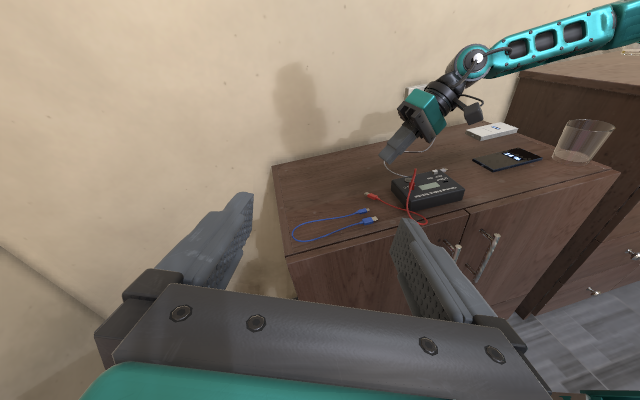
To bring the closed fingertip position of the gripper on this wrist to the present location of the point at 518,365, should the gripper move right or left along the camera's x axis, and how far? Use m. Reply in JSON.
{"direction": "right", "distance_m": 0.046}

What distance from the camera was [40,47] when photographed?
1.629 ft

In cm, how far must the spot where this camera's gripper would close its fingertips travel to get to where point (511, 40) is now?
48.4

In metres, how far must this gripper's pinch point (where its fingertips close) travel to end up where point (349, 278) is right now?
0.407

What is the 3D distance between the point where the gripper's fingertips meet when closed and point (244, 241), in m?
0.052

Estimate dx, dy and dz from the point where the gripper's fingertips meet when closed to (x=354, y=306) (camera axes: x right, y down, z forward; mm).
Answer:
(86, 261, 446)

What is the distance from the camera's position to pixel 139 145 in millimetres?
650

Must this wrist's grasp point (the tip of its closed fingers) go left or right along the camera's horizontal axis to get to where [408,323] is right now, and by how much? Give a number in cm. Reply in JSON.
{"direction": "right", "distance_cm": 2.1}

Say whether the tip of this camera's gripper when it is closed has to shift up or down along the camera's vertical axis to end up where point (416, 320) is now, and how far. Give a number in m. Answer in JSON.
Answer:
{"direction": "down", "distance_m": 0.018}

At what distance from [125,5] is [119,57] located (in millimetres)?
108

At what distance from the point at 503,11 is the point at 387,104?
1.329 feet

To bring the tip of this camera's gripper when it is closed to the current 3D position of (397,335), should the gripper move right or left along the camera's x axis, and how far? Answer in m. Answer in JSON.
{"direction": "right", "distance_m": 0.016}

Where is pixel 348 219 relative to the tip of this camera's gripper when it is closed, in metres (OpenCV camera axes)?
(0.061, 0.028, 0.367)

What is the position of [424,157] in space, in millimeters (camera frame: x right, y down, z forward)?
(316, -128, 696)

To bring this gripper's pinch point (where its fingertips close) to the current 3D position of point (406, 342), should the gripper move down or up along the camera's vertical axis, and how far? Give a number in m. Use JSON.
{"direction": "down", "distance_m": 0.020}

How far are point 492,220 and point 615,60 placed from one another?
2.549 feet

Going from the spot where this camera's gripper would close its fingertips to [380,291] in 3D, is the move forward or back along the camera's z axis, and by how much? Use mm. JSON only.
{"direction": "forward", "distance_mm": 434}

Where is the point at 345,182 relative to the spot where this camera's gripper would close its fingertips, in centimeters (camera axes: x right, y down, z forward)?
(6.7, -6.5, 48.8)

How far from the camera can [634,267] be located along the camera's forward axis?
2.986 ft

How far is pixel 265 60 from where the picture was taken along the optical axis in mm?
605
